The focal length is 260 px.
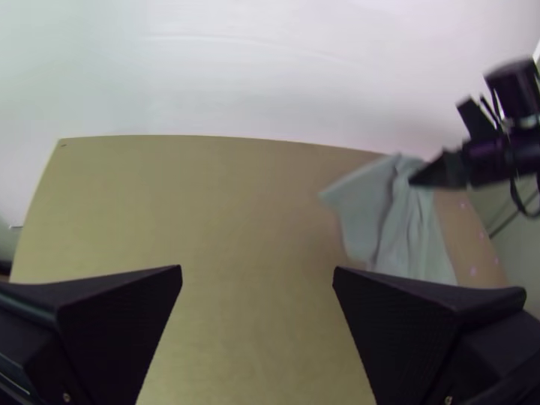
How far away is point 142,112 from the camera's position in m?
0.48

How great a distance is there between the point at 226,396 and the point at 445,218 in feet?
2.27

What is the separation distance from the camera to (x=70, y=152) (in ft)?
1.40

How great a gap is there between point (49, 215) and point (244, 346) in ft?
1.29

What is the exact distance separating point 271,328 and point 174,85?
47.0 cm

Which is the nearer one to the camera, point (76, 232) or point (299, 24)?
point (76, 232)

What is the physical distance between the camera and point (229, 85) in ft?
1.60

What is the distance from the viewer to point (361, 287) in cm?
8.4

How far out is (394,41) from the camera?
1.498 feet

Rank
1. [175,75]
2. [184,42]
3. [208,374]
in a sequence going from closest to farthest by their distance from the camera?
[208,374] → [184,42] → [175,75]

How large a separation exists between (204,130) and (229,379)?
1.624 feet

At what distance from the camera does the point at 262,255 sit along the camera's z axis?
0.41 metres

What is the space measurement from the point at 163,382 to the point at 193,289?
144 millimetres

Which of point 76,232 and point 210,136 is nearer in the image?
point 76,232

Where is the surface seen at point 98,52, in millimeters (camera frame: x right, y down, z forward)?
(-318, -286, 346)

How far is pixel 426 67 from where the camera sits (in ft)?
1.70

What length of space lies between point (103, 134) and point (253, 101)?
350 millimetres

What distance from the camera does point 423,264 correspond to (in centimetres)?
47.8

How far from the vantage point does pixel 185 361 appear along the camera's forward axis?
10.90 inches

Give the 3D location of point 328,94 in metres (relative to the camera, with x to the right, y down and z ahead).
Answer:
(0.137, -0.248, 0.552)

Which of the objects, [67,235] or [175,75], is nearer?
[67,235]

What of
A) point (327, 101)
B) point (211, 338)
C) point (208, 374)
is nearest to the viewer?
point (208, 374)

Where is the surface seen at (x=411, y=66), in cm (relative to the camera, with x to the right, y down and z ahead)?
(35.8, -34.1, 51.4)
